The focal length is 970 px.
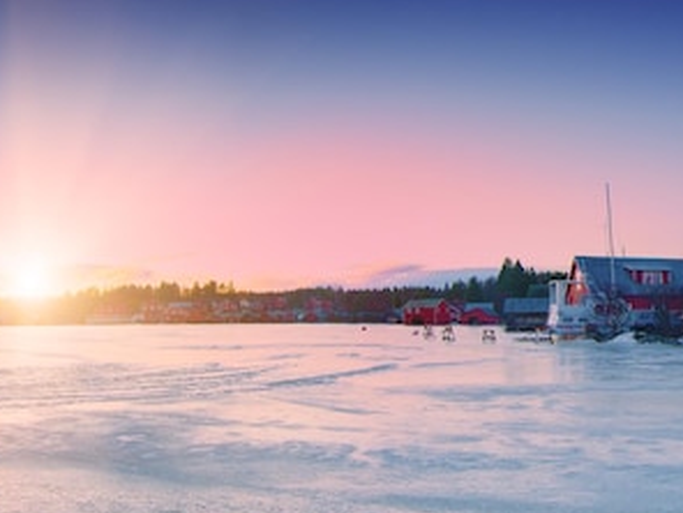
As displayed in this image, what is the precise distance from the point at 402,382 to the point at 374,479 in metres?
12.8

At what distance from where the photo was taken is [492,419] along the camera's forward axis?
14.0 metres

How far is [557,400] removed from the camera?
16.7 metres

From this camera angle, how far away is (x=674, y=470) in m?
9.25

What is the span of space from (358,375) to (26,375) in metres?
8.85

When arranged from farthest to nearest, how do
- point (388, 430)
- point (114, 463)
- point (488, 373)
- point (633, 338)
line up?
point (633, 338)
point (488, 373)
point (388, 430)
point (114, 463)

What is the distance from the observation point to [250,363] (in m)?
30.5

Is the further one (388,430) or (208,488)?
(388,430)

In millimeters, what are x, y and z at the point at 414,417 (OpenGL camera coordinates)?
(1104, -2426, -14604)

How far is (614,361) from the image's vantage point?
29.1 meters

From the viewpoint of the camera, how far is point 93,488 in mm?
9266

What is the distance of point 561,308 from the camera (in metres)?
61.7

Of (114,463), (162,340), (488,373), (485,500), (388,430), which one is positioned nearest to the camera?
(485,500)

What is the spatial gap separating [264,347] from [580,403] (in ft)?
95.1

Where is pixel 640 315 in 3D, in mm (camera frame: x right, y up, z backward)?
(18718, -3710, -58987)

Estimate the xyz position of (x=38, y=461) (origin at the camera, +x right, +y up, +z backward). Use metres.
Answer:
(-3.29, -2.24, -11.12)

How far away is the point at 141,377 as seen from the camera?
2501 cm

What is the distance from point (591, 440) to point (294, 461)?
3678 millimetres

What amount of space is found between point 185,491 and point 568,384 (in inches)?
510

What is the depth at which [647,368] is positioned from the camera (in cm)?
2540

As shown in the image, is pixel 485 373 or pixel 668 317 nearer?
pixel 485 373

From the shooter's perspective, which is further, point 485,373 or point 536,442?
point 485,373

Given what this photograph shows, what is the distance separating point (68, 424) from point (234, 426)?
259cm
